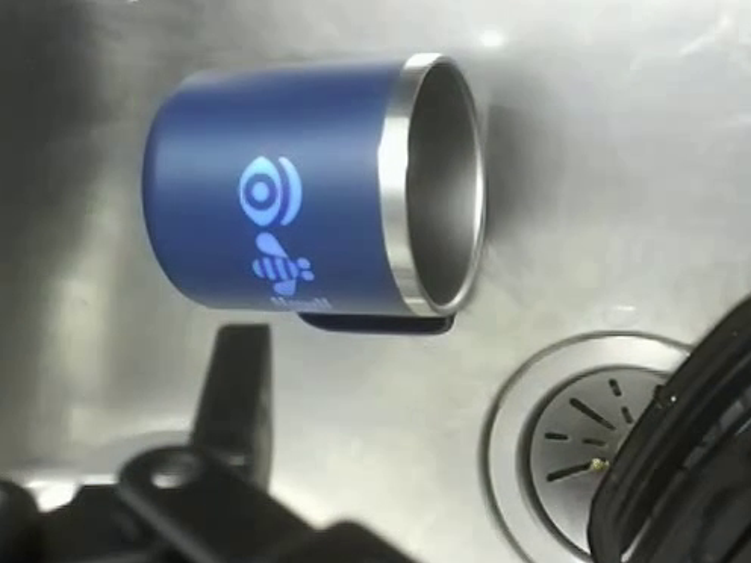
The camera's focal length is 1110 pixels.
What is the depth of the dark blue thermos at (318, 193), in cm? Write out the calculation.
Physical size: about 12.8 cm
Edges: (141, 193), (485, 193)
Apparent size = 485 - 141 = 344 px
Distance from the camera = focal length * physical size / apparent size = 1110 * 12.8 / 344 = 41.3 cm
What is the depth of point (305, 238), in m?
0.381
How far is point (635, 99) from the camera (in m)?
0.406
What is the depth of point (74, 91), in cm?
49.4
